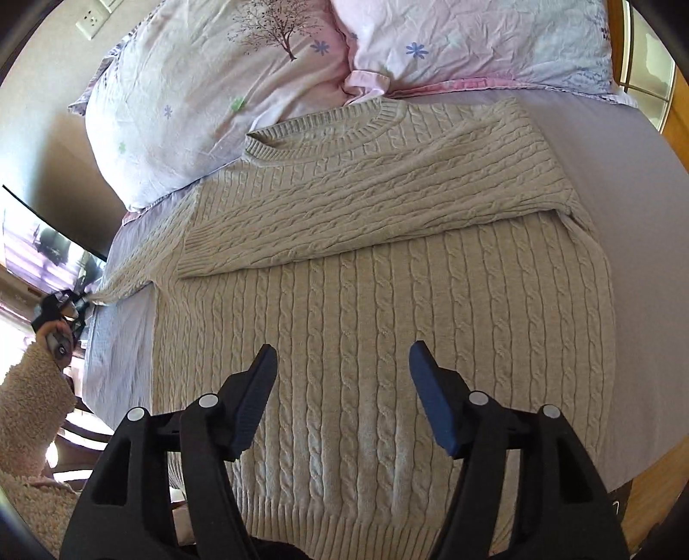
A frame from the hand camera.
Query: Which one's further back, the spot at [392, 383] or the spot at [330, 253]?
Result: The spot at [330, 253]
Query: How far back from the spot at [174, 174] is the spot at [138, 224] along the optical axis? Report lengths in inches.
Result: Around 3.3 inches
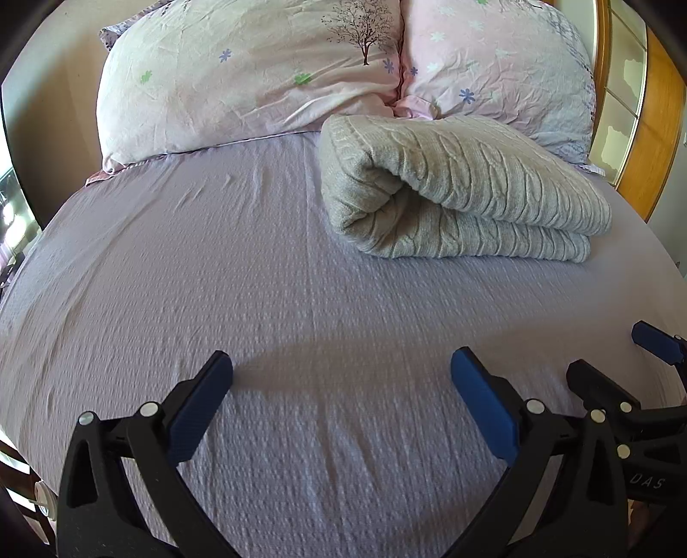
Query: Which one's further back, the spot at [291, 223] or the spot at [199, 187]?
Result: The spot at [199, 187]
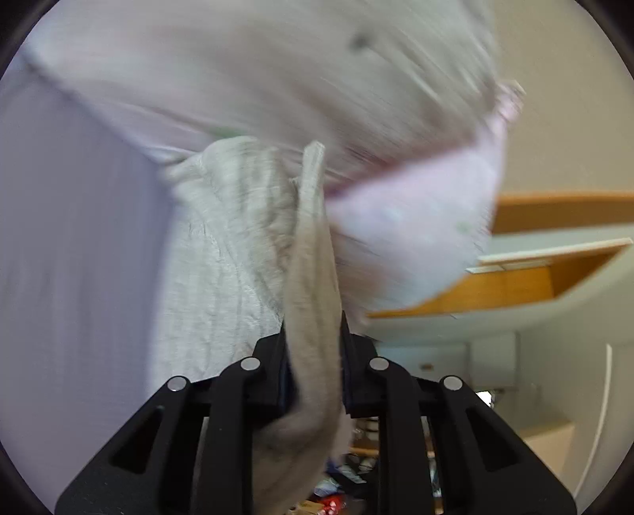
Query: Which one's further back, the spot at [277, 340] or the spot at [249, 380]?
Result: The spot at [277, 340]
